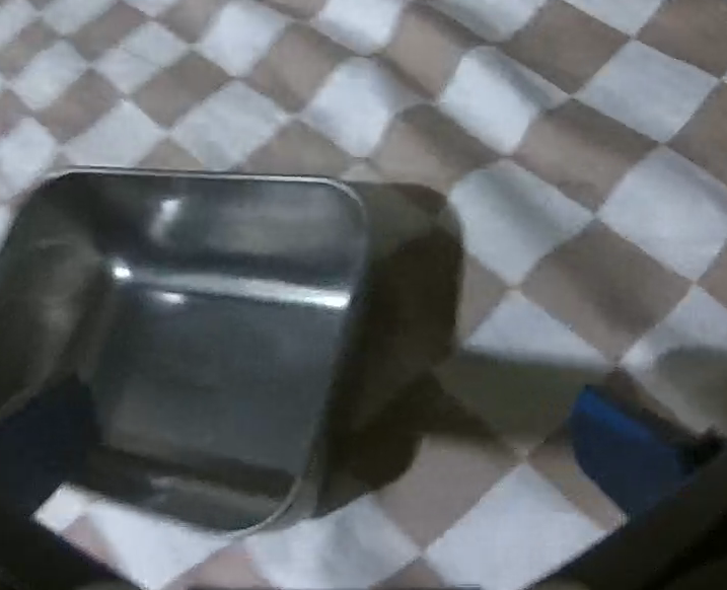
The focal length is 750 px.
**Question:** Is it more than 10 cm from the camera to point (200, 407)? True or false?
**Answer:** True

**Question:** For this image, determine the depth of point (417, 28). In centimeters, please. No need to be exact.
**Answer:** That's 29 cm.

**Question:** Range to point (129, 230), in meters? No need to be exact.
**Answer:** Its depth is about 0.26 m.

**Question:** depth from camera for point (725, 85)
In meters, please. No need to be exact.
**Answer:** I'd say 0.25 m.

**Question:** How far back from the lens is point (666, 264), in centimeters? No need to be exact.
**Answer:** I'd estimate 22 cm.

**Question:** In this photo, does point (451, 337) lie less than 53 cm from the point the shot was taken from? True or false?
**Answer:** True

